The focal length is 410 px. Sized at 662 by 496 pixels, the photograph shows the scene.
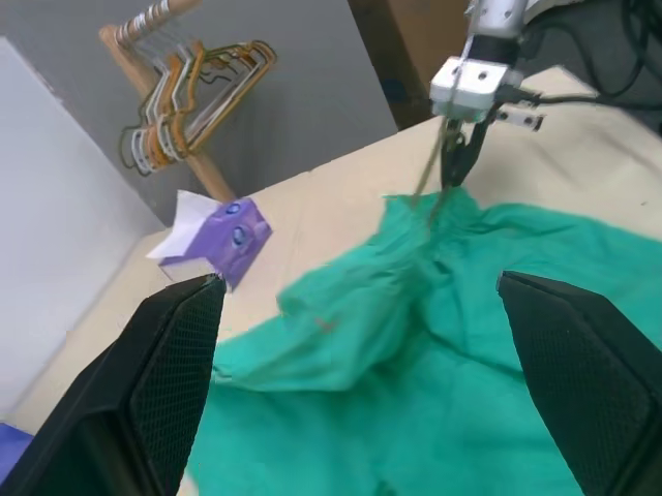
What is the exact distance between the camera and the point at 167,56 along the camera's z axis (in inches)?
24.76

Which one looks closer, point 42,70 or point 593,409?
point 593,409

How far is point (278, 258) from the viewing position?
524 mm

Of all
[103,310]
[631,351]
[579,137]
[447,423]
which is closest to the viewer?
[631,351]

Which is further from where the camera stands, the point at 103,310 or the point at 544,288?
the point at 103,310

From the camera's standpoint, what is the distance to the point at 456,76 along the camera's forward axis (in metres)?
0.30

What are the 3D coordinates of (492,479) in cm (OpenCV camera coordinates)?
(8.1, 11.4, 19.7)

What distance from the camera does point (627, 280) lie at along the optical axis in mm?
247

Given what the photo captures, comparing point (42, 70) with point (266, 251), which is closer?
point (266, 251)

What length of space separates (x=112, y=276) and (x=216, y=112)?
0.36 meters

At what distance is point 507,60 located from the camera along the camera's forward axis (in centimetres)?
31.9

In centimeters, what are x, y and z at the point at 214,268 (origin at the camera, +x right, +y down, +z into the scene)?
(-13.9, 2.3, 49.7)

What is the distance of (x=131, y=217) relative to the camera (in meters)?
0.84

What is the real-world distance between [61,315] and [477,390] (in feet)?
2.14

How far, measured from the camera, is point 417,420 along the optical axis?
0.805ft

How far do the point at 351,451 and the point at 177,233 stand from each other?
15.99 inches

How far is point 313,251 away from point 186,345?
417mm

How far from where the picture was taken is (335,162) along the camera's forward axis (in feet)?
2.24

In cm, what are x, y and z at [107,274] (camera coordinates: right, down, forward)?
(-40.3, 4.6, 73.6)

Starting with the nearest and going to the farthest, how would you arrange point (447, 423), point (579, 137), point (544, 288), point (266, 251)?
1. point (544, 288)
2. point (447, 423)
3. point (579, 137)
4. point (266, 251)

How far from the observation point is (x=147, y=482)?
0.06 metres

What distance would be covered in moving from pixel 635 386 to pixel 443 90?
11.40 inches
